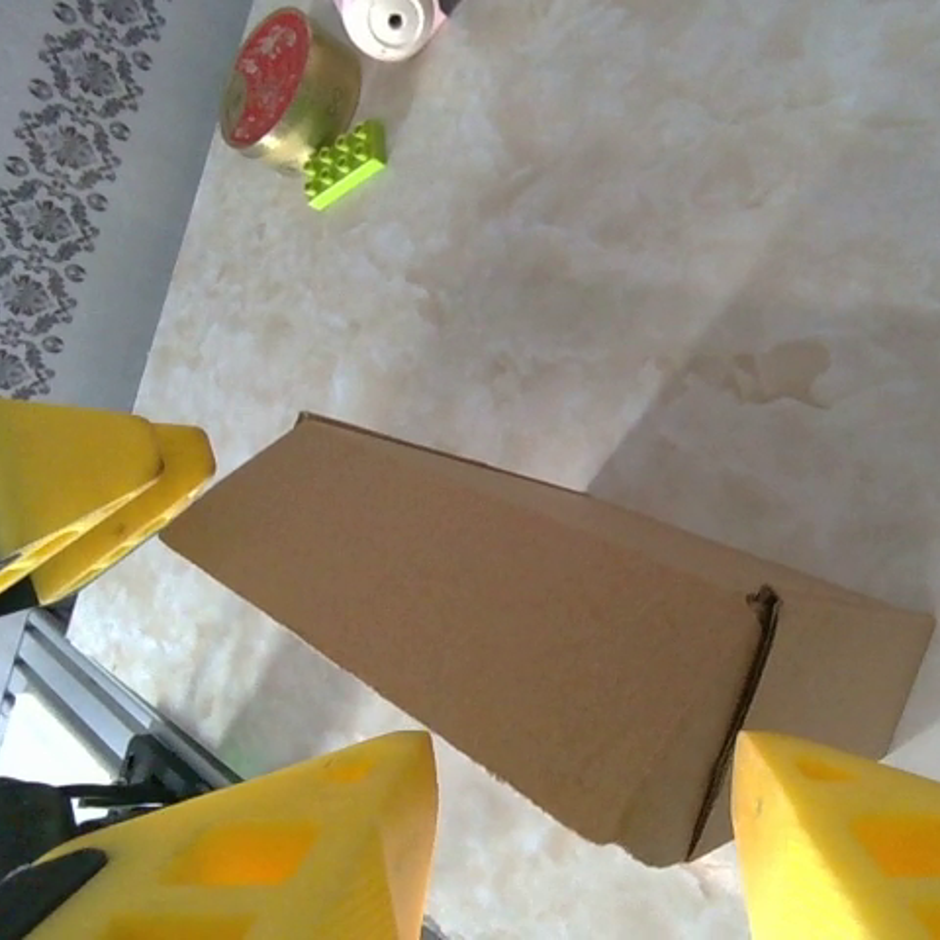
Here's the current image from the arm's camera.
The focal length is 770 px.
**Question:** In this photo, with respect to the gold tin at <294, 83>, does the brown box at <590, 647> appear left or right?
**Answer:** right

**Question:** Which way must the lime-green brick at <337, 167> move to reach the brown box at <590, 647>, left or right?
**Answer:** right

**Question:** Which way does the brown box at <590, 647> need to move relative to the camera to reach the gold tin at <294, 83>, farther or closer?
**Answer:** farther

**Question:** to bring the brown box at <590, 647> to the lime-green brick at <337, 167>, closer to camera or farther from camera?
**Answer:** farther

